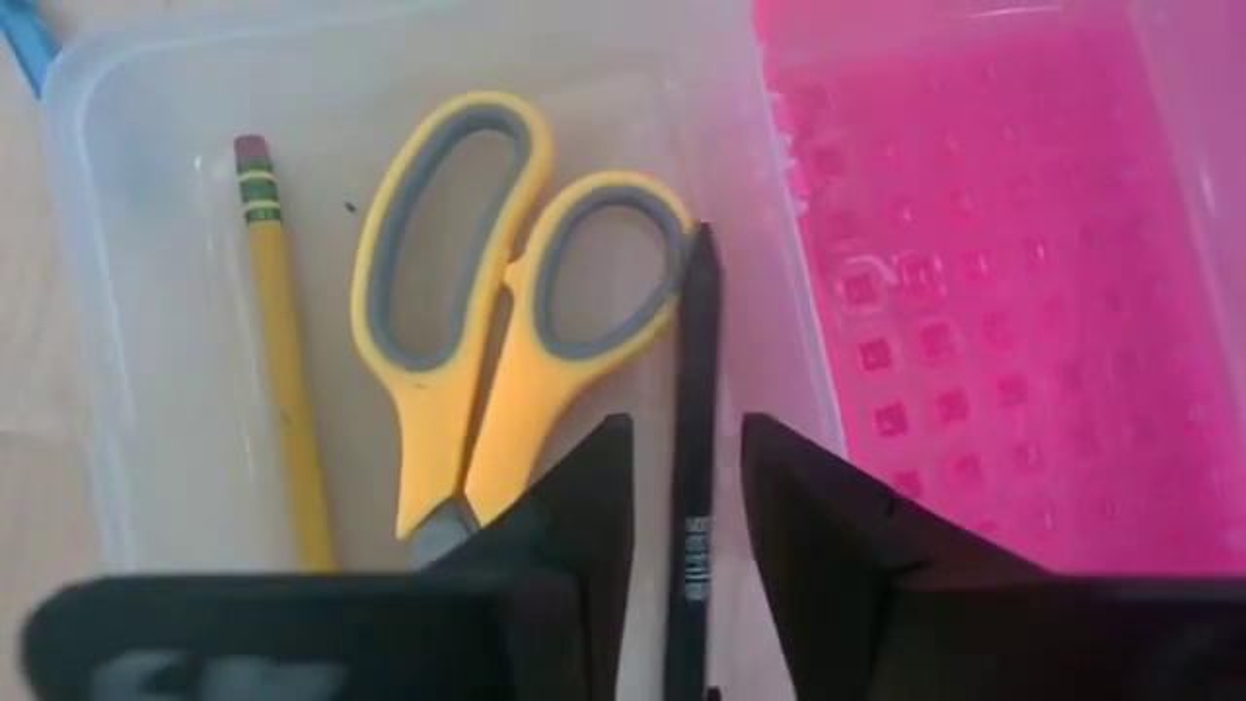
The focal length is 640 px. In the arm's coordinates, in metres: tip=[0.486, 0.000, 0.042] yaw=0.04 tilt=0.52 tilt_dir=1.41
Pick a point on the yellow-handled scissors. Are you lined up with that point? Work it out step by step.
Yellow-handled scissors: at (551, 367)
Going straight down, the gripper lands at: (647, 453)
Error right in the image ≈ -0.022 m
Error up in the image ≈ 0.019 m
Image right, in the arm's axes = (cos(yaw), sin(yaw)) = (cos(0.04), sin(0.04)) = (0.999, 0.040)
Image up, in the arm's axes = (-sin(yaw), cos(yaw)) = (-0.040, 0.999)
Move = error right * image right + error up * image up = -0.022 * (0.999, 0.040) + 0.019 * (-0.040, 0.999) = (-0.023, 0.018) m
Goal = tip + move = (0.486, 0.000) + (-0.023, 0.018) = (0.463, 0.018) m
Length of the move = sqrt((-0.023)^2 + 0.018^2) = 0.029 m
Lined up (within 0.02 m)? 0.029 >= 0.02, so no
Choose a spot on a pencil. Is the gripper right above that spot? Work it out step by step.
Pencil: at (257, 182)
Going straight down, the gripper lands at: (647, 453)
Error right in the image ≈ -0.090 m
Error up in the image ≈ 0.061 m
Image right, in the arm's axes = (cos(yaw), sin(yaw)) = (cos(0.04), sin(0.04)) = (0.999, 0.040)
Image up, in the arm's axes = (-sin(yaw), cos(yaw)) = (-0.040, 0.999)
Move = error right * image right + error up * image up = -0.090 * (0.999, 0.040) + 0.061 * (-0.040, 0.999) = (-0.092, 0.057) m
Goal = tip + move = (0.486, 0.000) + (-0.092, 0.057) = (0.394, 0.057) m
Length of the move = sqrt((-0.092)^2 + 0.057^2) = 0.108 m
Lined up (within 0.02 m)? 0.108 >= 0.02, so no
